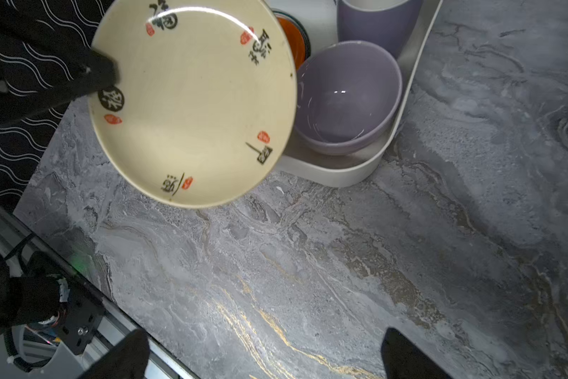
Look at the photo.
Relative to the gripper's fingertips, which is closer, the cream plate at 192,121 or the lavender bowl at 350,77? The cream plate.
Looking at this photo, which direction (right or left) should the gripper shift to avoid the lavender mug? Left.
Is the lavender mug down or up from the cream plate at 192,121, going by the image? Up.
